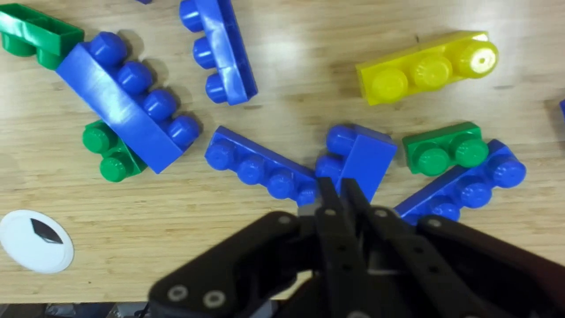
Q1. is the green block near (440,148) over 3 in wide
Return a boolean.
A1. false

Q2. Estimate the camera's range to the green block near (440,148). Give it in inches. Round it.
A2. It's roughly 11 in from the lens.

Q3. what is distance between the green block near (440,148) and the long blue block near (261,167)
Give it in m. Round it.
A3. The distance is about 0.16 m.

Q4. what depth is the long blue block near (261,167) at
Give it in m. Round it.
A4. 0.30 m or so.

